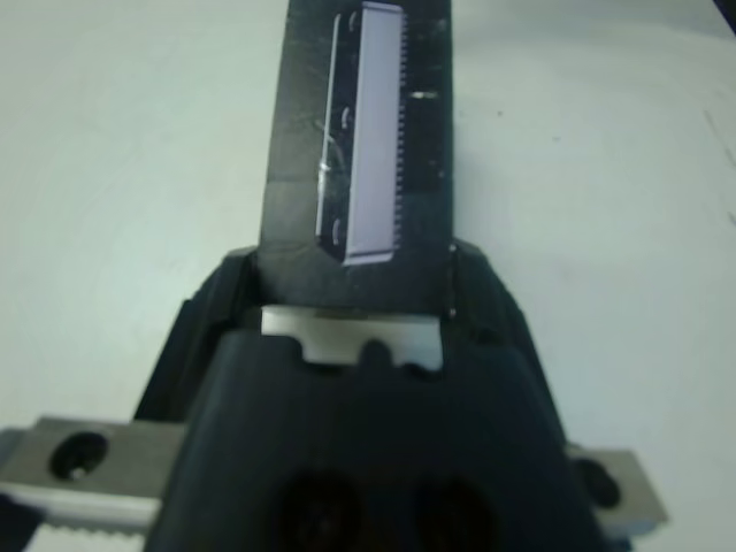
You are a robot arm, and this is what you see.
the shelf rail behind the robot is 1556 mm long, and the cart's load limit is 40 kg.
Say which is nearer to the lens: the spot at pixel column 474, row 69 or the spot at column 359, row 151. Answer: the spot at column 359, row 151
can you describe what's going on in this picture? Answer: a dark robot gripper is seen from its wrist, with its jaws on either side of a black rectangular object. the object has a picture of a long pale item on it, and everything is over a plain, whitish surface. the gripper in the foreground is quite blurry.
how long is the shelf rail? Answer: the shelf rail is 1556 mm long.
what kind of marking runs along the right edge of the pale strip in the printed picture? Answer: a row of small, evenly spaced teeth or ticks
Which one is less deep in the scene, the spot at pixel column 623, row 23 or the spot at pixel column 99, row 283? Answer: the spot at pixel column 99, row 283
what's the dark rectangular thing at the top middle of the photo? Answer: it looks like a flat black box or package with a picture printed on it, though i can't tell exactly what's in it.
